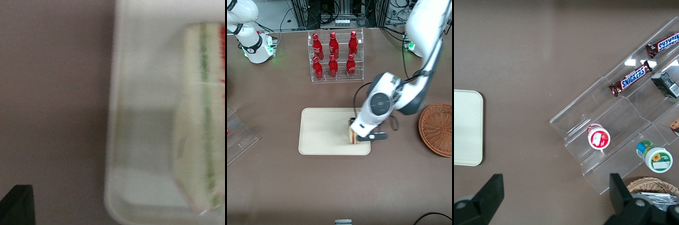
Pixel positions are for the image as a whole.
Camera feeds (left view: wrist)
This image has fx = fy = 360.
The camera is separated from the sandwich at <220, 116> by 24.1 centimeters.
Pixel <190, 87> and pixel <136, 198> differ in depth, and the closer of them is pixel <190, 87>.
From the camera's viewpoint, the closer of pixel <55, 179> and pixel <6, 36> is pixel <6, 36>.
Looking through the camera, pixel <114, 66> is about 30.6 centimeters away.
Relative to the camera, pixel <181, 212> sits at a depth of 35.7 centimeters.
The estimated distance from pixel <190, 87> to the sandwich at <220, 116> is 3.2 centimeters.
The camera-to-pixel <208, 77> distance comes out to 25.2 centimeters.
